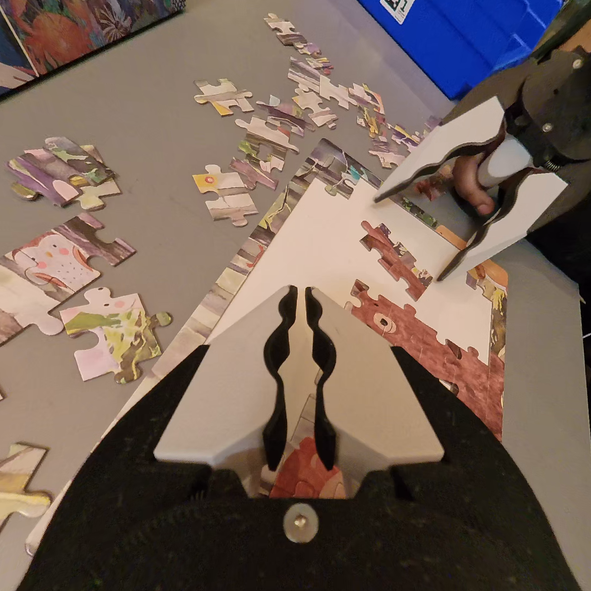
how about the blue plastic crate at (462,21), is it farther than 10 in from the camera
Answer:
Yes
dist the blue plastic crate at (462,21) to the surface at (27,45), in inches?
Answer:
Roughly 16.5 in in a straight line.
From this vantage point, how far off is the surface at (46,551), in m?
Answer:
It's about 0.048 m away.
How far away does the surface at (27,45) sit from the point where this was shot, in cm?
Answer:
17.6 cm.
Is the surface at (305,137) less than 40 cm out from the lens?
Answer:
Yes
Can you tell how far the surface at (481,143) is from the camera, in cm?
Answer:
21.4 cm from the camera.
